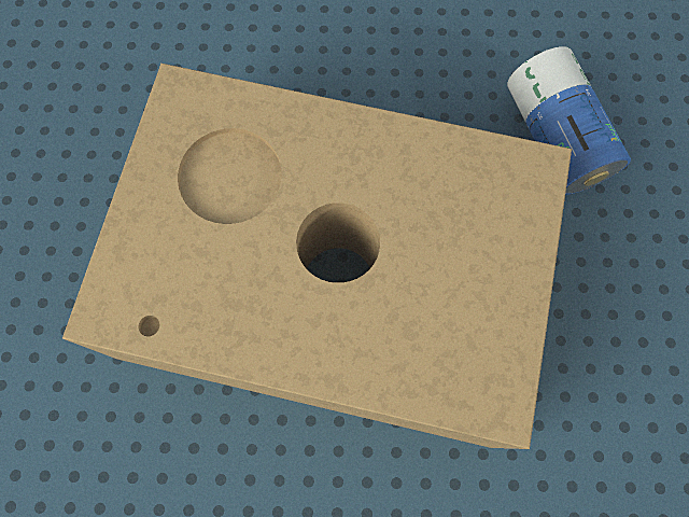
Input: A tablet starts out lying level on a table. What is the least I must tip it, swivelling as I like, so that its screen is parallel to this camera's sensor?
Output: Approximately 16 deg
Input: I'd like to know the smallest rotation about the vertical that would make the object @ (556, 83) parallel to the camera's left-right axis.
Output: Approximately 70 deg
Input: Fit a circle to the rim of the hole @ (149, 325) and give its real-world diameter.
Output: Approximately 0.8cm
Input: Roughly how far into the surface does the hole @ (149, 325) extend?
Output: Approximately 0.5cm
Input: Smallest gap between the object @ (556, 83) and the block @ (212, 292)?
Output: Approximately 1.0cm
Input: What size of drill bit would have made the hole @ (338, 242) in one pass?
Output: Approximately 3.2cm
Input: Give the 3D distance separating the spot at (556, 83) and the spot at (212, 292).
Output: Approximately 18.0cm
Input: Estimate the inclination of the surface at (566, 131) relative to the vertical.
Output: Approximately 53 deg
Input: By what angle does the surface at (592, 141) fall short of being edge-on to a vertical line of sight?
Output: Approximately 81 deg
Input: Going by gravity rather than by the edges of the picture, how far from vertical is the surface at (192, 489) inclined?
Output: Approximately 90 deg
